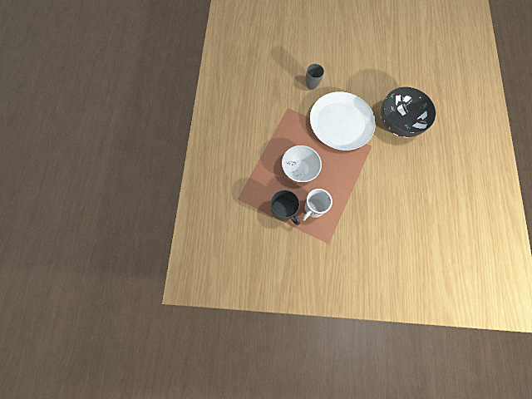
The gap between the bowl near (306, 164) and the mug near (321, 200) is 4.2 centimetres.
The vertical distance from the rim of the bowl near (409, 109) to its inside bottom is 8.3 centimetres.
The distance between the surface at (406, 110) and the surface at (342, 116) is 24.1 centimetres.
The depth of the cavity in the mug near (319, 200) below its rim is 7.2 centimetres.
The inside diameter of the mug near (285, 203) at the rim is 8.6 centimetres.
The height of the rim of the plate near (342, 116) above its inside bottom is 2.2 centimetres.
